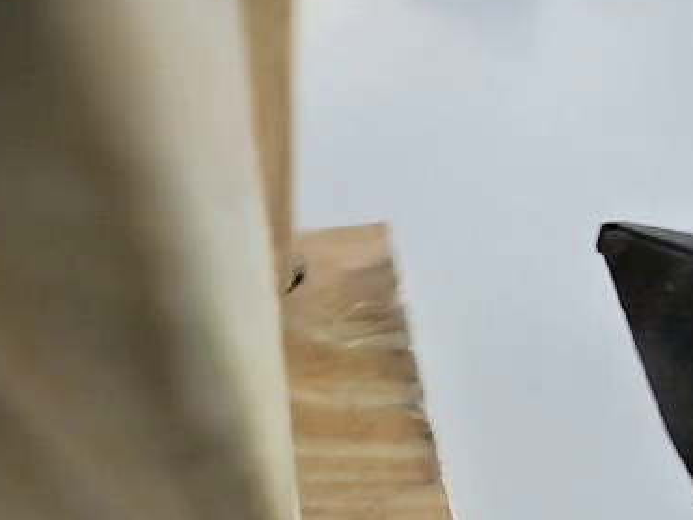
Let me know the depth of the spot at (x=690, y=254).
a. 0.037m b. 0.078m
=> b. 0.078m
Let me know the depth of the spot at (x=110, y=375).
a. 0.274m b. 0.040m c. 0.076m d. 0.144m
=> c. 0.076m
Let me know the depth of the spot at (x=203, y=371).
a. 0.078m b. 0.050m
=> a. 0.078m
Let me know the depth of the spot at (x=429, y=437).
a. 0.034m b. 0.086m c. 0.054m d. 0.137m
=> d. 0.137m
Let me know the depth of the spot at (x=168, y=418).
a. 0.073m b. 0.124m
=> a. 0.073m
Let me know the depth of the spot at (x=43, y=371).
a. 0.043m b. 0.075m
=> b. 0.075m
